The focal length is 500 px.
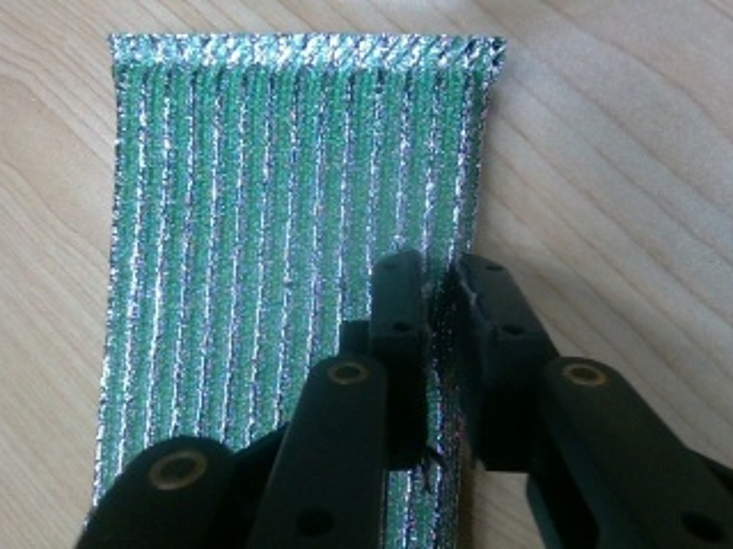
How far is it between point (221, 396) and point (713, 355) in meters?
0.110

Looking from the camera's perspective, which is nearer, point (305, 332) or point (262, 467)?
point (262, 467)

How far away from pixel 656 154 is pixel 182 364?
0.387ft

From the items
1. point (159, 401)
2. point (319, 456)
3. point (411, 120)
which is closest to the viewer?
point (319, 456)

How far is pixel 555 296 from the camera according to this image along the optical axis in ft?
0.367

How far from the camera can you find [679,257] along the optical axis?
10.5 centimetres

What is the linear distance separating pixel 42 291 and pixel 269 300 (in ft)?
0.275

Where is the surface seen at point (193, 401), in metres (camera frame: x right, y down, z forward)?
(-0.041, 0.030, 0.120)

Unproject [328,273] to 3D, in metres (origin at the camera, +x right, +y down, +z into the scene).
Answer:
(-0.008, 0.000, 0.109)

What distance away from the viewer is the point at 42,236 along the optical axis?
0.151 meters

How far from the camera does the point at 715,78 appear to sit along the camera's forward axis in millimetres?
102

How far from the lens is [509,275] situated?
3.49 inches

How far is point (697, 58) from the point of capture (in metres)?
0.103

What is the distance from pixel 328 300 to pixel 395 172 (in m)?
0.031

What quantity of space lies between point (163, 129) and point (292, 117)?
32 millimetres

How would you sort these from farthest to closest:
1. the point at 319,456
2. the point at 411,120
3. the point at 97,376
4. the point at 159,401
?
the point at 97,376 > the point at 159,401 > the point at 411,120 > the point at 319,456

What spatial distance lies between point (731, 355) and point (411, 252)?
0.237 ft

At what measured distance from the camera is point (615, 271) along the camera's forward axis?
108 millimetres

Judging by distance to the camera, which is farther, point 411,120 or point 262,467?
point 411,120

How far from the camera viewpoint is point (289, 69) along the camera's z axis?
0.350 ft

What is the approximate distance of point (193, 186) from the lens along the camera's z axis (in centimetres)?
11.6

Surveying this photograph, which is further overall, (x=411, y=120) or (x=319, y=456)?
(x=411, y=120)

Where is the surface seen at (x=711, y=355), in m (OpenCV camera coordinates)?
(0.074, 0.017, 0.103)
